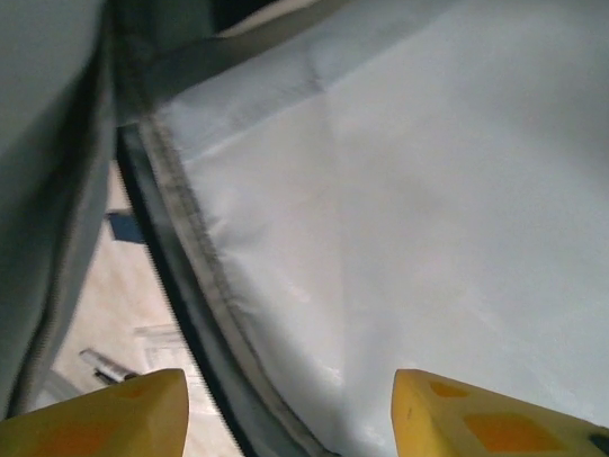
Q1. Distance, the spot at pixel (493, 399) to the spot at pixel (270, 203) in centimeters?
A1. approx. 17.9 cm

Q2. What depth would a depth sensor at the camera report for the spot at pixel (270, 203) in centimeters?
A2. approx. 24.3 cm

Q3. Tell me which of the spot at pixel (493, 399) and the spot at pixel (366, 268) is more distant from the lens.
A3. the spot at pixel (366, 268)

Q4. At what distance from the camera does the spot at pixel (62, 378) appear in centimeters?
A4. approx. 61.9 cm

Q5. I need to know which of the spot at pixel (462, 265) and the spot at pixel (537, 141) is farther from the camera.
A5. the spot at pixel (462, 265)

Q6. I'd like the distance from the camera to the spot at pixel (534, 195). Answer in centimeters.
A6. approx. 16.4 cm

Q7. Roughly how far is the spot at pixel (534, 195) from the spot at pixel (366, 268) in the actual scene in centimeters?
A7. approx. 8.5 cm

